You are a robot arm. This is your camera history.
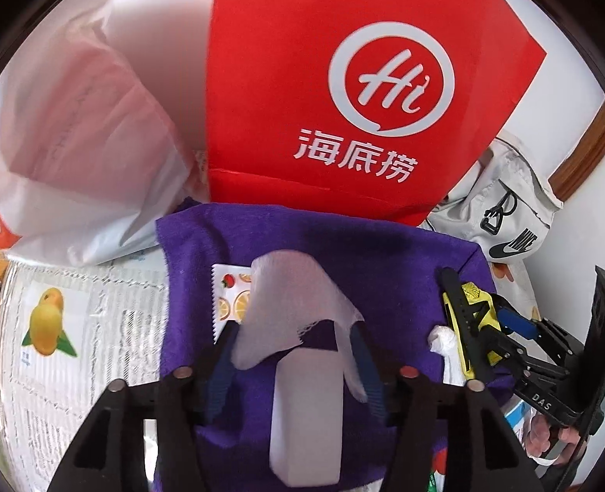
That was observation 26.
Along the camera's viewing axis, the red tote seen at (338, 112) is 5.3 in out.
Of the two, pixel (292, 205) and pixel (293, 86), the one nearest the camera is pixel (293, 86).
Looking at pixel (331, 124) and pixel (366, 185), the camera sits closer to pixel (331, 124).
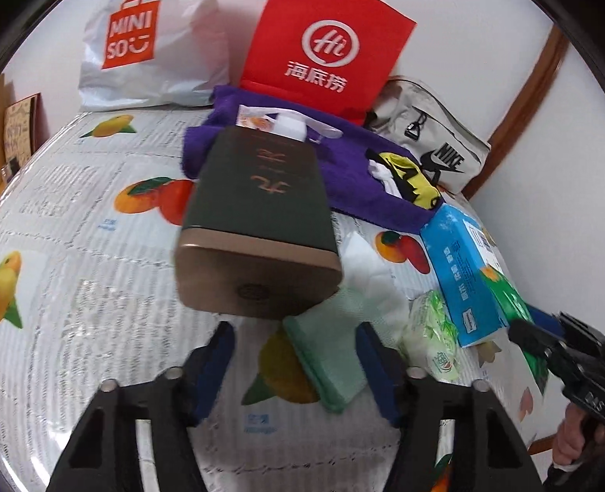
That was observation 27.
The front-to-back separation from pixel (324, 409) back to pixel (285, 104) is 8.1 in.
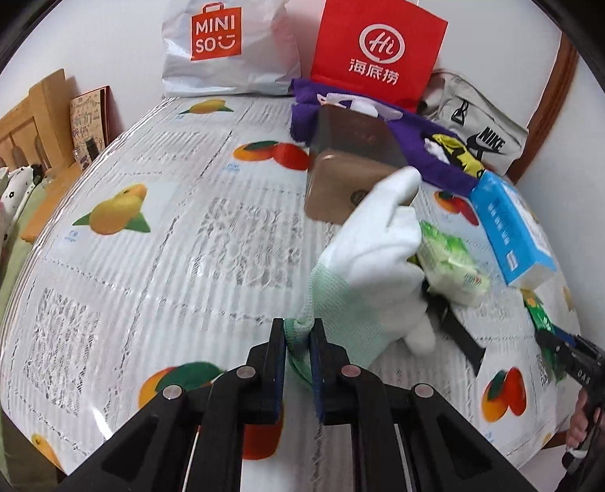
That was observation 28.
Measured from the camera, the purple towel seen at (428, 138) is 14.5 in away.
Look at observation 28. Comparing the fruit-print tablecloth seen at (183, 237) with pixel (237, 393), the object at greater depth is the fruit-print tablecloth seen at (183, 237).
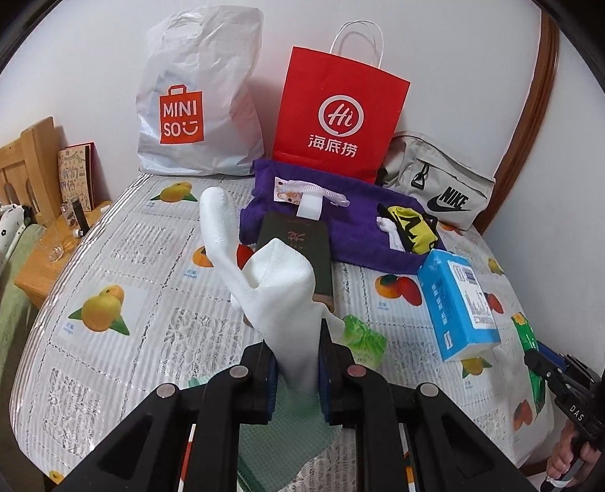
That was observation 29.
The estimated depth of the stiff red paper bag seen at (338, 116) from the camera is 15.8 in.
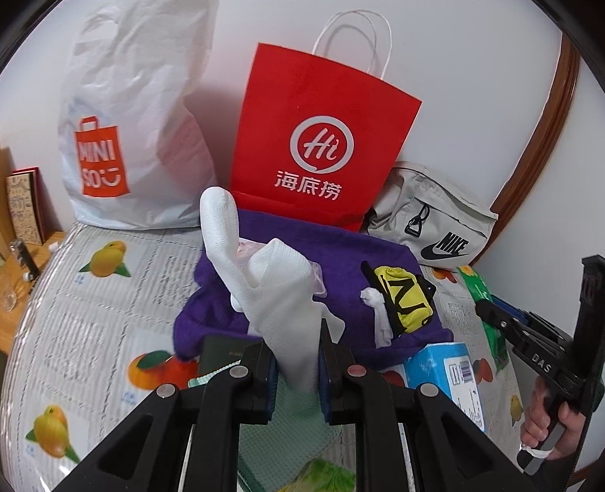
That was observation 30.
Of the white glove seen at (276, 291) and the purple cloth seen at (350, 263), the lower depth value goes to the white glove.
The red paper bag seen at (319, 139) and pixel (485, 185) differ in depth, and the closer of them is the red paper bag seen at (319, 139).
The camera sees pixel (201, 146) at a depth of 11.0 in.
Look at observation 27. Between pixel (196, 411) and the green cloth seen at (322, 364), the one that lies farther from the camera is the green cloth seen at (322, 364).
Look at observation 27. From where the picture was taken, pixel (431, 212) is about 10.3 in away.
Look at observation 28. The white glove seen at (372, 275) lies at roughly 5.3 in from the camera.
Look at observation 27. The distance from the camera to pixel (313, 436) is 4.1 in.
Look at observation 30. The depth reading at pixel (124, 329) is 7.7 in.
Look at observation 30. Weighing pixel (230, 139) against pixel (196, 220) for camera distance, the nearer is pixel (196, 220).
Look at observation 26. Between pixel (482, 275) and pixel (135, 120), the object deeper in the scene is pixel (482, 275).
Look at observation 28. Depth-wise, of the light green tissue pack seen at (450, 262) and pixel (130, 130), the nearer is the light green tissue pack seen at (450, 262).
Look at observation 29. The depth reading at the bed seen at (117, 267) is 9.2 in.
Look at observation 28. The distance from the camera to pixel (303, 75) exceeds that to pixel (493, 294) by 8.1 in.
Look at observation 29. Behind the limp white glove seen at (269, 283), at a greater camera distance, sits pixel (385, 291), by 8.6 in.
